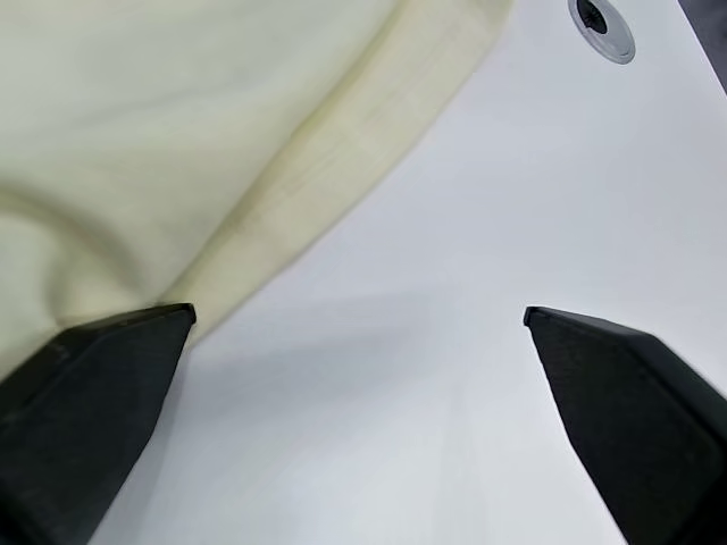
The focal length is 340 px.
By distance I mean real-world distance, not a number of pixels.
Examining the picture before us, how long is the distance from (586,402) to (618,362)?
1.4cm

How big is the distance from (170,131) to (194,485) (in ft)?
0.321

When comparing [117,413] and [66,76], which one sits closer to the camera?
[117,413]

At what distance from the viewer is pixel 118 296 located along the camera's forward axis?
0.300ft

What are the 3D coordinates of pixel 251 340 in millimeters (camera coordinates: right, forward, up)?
(-34, 105, -15)

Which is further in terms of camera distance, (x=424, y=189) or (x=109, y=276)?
(x=424, y=189)

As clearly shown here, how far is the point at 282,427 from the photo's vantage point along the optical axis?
0.103 metres

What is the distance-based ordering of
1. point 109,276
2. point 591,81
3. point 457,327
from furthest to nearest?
point 591,81 → point 457,327 → point 109,276

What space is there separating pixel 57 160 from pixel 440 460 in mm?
141

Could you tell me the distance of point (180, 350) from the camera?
0.094 meters

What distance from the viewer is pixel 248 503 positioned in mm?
94

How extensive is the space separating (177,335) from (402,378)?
0.071m

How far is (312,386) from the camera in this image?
0.109 m

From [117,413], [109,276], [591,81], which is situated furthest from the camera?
[591,81]

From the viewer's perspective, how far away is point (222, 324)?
0.103m

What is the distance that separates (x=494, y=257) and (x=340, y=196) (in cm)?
7.0

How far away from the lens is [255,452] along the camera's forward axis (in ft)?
0.323

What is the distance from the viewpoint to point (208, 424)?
96 millimetres

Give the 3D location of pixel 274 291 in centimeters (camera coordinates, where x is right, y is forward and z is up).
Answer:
(-2.8, 11.1, 0.0)

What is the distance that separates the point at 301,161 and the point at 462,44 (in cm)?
11.2

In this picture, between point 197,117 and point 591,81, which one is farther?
point 591,81

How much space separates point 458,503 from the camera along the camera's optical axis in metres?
0.115

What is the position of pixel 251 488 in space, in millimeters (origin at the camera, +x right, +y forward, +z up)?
(-30, 94, -54)
